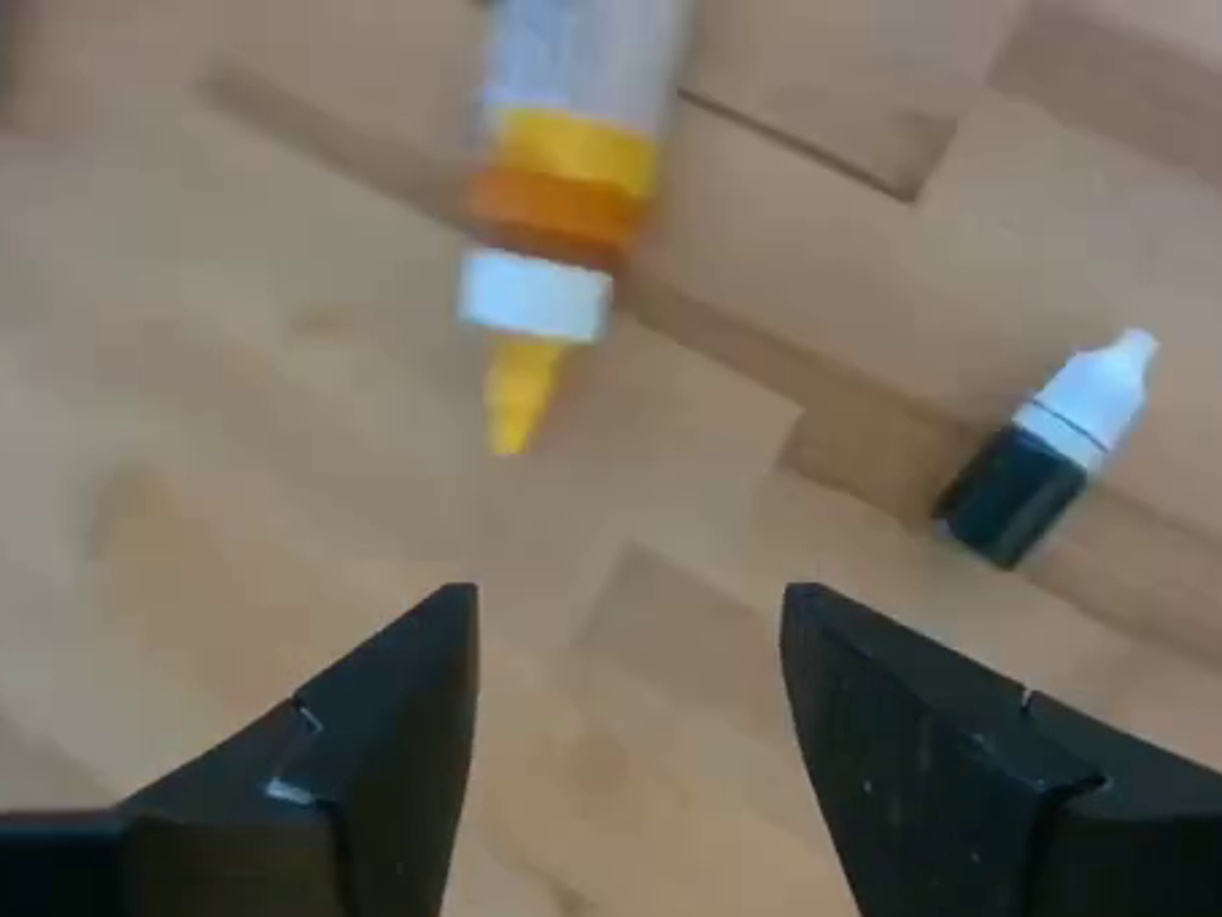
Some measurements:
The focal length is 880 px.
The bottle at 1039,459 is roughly 0.7 inches across.
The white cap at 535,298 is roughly 0.6 inches across.
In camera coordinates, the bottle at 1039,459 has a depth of 6.4 inches.
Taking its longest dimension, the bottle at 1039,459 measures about 2.0 inches.
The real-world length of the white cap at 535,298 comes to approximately 1.2 inches.
